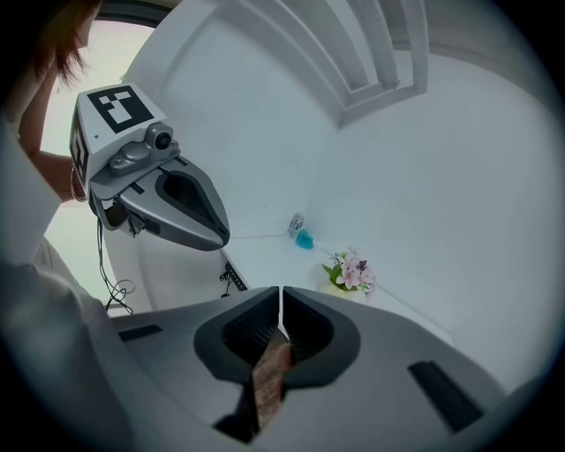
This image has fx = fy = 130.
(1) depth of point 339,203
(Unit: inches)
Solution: Maybe 32.1 in.
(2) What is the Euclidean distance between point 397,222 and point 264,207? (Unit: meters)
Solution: Somewhere around 0.726 m.
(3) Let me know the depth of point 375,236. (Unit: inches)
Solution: Depth: 26.4 in.
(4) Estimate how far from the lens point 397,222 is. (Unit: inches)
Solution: I'd estimate 23.1 in.
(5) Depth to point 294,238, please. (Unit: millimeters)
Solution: About 904 mm.
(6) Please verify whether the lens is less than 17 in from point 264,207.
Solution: No
